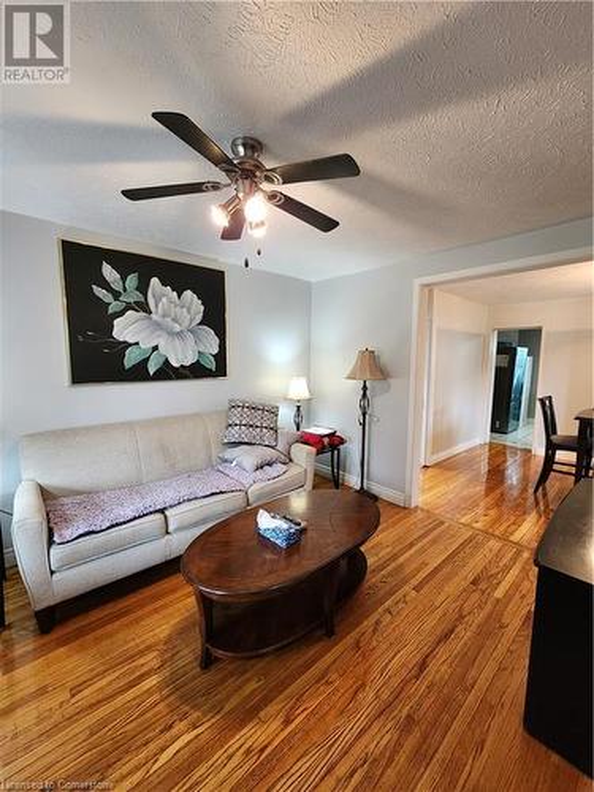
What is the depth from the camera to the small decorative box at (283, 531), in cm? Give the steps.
Opposite edges: (255, 517), (304, 531)
Physical size parallel to the image plane: about 25.9 cm
Apparent size = sqrt((304 - 255)^2 + (531 - 517)^2) = 51 px
Focal length: about 330 px
Depth = focal length * physical size / apparent size = 330 * 25.9 / 51 = 167.6 cm
